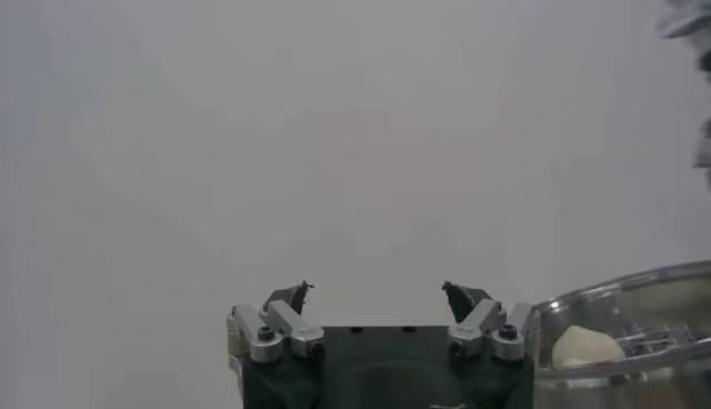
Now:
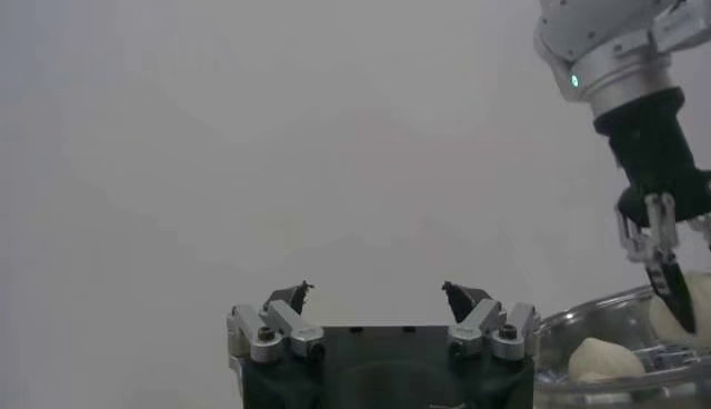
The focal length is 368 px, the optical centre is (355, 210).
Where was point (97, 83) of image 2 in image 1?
[81, 64]
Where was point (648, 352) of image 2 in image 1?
[629, 340]
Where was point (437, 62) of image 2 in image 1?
[429, 49]
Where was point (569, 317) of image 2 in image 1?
[554, 306]
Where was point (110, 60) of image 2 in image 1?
[95, 40]
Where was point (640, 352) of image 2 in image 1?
[622, 340]
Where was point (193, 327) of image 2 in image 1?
[181, 313]
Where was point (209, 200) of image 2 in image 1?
[197, 185]
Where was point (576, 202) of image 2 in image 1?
[565, 193]
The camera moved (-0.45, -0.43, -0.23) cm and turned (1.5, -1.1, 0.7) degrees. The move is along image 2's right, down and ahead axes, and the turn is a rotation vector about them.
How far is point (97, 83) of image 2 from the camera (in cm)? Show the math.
Same point in image 1: (81, 64)
Lens distortion: small
Corrected for the turn = (81, 64) rotated by (-1.5, 1.1, -0.7) degrees = (93, 80)
Parallax in x = 93 - 97 = -4 px, too small to triangulate
Depth ≈ 54.8 cm
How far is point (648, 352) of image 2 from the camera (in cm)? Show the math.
Same point in image 1: (629, 340)
Lens distortion: small
Corrected for the turn = (629, 340) rotated by (-1.5, 1.1, -0.7) degrees = (645, 349)
Parallax in x = 645 - 648 = -3 px, too small to triangulate
Depth ≈ 45.2 cm
